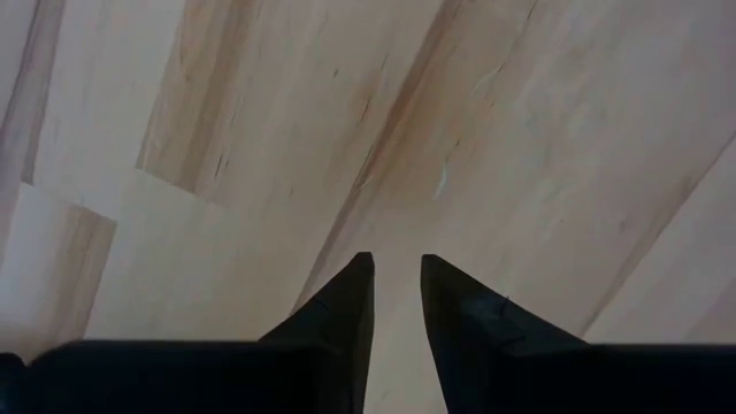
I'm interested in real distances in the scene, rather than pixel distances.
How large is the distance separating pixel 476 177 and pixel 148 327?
0.584ft

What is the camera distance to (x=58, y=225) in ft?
0.571

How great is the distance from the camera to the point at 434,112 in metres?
0.158

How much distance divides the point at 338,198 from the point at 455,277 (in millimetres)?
90

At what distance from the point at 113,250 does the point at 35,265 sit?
4.1cm

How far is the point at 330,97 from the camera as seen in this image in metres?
0.157

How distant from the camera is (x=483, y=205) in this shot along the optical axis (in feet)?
0.553

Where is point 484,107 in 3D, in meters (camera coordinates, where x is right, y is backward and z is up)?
(0.048, -0.157, 0.043)

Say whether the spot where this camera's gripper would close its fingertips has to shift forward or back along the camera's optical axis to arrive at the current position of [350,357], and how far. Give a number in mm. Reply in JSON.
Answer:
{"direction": "back", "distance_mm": 52}

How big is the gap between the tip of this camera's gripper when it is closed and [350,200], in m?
0.067

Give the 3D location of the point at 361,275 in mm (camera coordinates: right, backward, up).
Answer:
(-2, -88, -15)

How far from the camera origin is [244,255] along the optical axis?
177 mm

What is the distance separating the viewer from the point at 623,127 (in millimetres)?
158

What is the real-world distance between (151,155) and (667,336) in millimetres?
263

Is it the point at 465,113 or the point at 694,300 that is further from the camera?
the point at 694,300

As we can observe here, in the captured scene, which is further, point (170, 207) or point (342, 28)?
point (170, 207)

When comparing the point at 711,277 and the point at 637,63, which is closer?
the point at 637,63

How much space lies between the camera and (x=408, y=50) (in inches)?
5.94

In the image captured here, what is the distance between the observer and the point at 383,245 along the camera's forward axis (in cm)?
17.5

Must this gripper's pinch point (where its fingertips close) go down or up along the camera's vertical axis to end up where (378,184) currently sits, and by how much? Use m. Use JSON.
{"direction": "up", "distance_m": 0.031}

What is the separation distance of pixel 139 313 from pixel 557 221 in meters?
0.208

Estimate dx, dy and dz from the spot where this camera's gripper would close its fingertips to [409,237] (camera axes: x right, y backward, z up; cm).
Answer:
(0.8, -6.4, 0.6)

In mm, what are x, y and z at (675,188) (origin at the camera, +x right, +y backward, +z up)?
(137, -165, 10)

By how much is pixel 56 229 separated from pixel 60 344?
2.55 inches

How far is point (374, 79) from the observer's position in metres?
0.154
